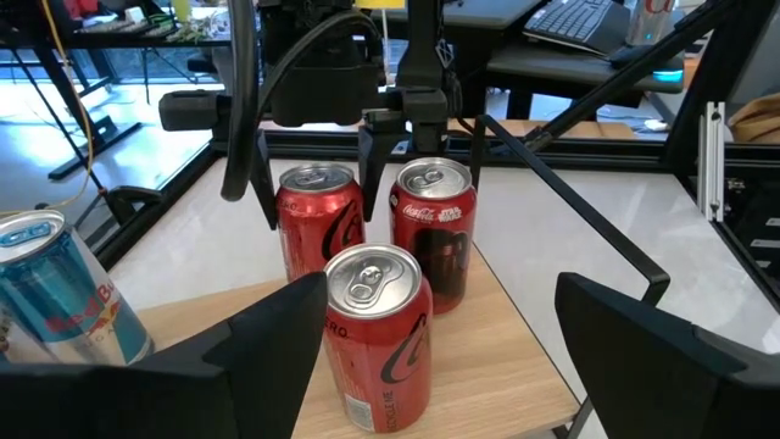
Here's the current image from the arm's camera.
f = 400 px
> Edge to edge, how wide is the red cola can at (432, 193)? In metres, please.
0.059 metres
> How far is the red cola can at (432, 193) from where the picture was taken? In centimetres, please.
27.3 centimetres
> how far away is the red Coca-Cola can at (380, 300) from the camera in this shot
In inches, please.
7.7 inches
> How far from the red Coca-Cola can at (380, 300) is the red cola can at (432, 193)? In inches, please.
4.0 inches
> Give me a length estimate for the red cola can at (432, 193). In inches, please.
4.3 inches
